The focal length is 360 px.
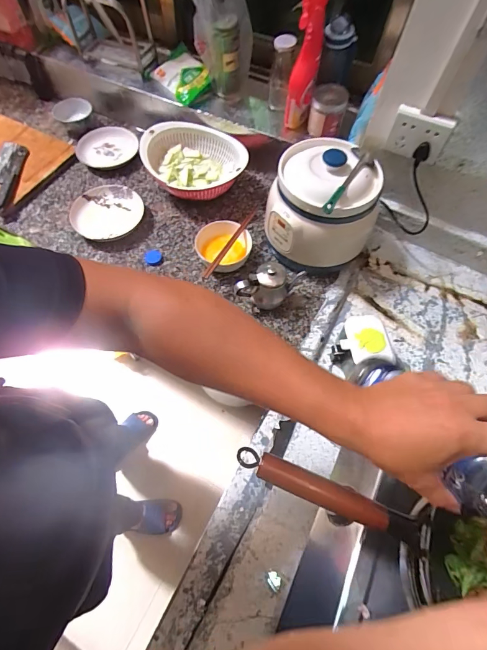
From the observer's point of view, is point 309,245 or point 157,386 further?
point 157,386

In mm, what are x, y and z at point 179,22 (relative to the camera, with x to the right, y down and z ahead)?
(-173, -819, 949)

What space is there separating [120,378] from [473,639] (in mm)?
1322

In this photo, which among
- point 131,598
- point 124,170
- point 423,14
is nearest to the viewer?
point 423,14

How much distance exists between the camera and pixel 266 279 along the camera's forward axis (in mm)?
720

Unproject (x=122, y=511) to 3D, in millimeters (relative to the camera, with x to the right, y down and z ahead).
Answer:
(-403, 617, 1186)

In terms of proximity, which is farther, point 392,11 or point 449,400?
point 392,11

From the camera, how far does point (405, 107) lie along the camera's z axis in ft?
2.231

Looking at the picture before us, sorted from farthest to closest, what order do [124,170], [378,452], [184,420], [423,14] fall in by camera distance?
[184,420]
[124,170]
[423,14]
[378,452]

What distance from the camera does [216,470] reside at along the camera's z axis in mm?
1320

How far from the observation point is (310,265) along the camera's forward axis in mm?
806

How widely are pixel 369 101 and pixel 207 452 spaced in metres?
1.181

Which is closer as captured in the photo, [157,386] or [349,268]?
[349,268]

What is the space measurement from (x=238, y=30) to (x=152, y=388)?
117.0 cm

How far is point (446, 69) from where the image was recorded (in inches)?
24.08

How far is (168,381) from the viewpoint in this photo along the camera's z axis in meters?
1.456

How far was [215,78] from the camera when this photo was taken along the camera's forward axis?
0.875 metres

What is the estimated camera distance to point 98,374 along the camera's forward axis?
4.485 ft

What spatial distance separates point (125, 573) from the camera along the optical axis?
1149mm

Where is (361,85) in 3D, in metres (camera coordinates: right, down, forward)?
(0.277, -0.563, 0.847)

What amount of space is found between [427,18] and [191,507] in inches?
54.75

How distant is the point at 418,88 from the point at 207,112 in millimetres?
481

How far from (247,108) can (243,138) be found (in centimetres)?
7.0
